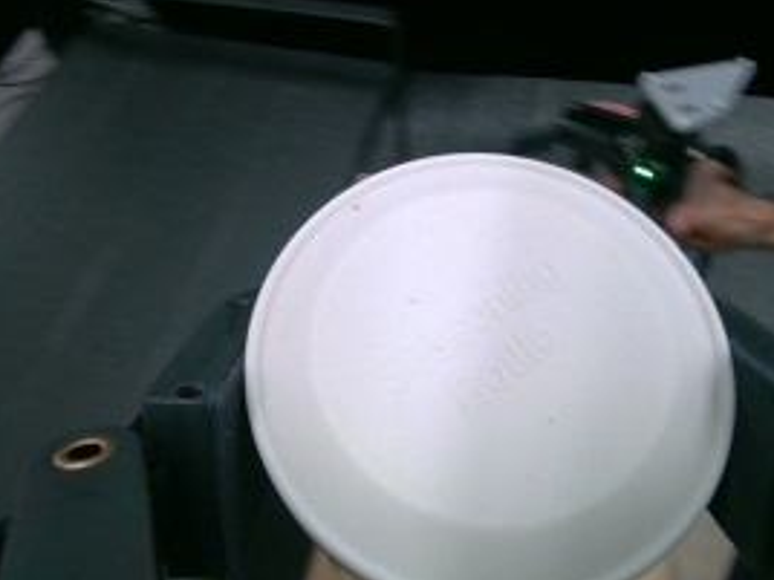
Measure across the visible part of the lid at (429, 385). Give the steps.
Actual span ≈ 6.3 cm
Edge pixels: (246, 385), (732, 385)
Span in pixels = 732 - 246 = 486 px
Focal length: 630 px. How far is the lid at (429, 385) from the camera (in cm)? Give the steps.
Depth = focal length · actual span / span in pixels = 630 · 6.3 / 486 = 8.2 cm
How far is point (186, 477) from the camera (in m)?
0.074
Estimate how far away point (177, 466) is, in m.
0.074
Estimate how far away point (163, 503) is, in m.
0.075
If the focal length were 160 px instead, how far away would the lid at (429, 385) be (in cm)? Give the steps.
Depth = focal length · actual span / span in pixels = 160 · 6.3 / 486 = 2.1 cm
